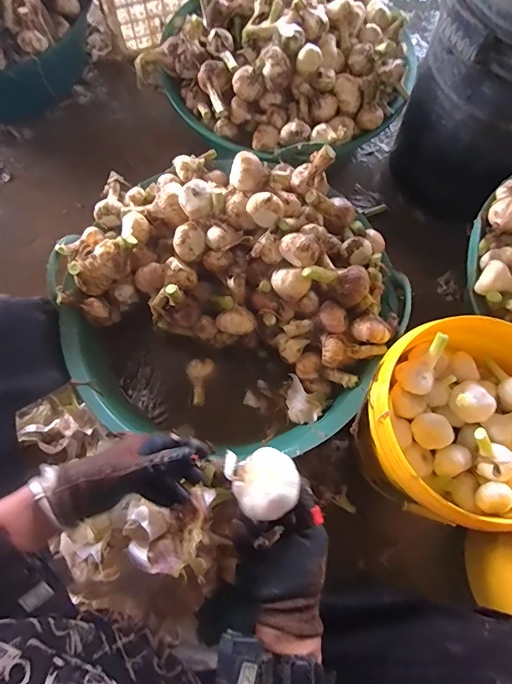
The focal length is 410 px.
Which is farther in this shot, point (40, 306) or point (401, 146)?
point (401, 146)

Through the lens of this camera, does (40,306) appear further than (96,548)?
Yes

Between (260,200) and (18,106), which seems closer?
(260,200)

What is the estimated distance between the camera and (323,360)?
0.622 m

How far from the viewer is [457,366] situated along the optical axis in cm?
59.0

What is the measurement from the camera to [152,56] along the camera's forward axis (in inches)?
31.90

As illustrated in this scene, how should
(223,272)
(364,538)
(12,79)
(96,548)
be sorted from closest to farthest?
(96,548) → (223,272) → (364,538) → (12,79)

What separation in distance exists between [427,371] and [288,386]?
8.40 inches

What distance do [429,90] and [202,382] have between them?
0.676 m

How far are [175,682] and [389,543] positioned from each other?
1.419 ft

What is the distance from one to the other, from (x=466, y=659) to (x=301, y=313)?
1.466 feet

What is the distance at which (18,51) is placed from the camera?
33.82 inches

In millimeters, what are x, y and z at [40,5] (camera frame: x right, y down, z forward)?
(-454, -707, 857)

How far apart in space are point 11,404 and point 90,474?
261 mm

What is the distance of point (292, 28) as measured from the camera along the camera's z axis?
72.3cm

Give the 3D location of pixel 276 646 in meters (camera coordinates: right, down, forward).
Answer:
(0.018, 0.266, 0.356)

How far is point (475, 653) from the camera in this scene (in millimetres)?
360

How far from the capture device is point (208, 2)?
789 mm

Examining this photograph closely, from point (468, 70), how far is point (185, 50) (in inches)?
19.61

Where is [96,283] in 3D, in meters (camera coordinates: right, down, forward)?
(-0.256, -0.094, 0.655)

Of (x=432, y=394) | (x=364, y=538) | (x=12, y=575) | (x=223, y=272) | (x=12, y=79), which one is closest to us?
(x=12, y=575)

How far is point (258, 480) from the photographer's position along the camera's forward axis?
38.4cm

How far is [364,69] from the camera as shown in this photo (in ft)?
2.538
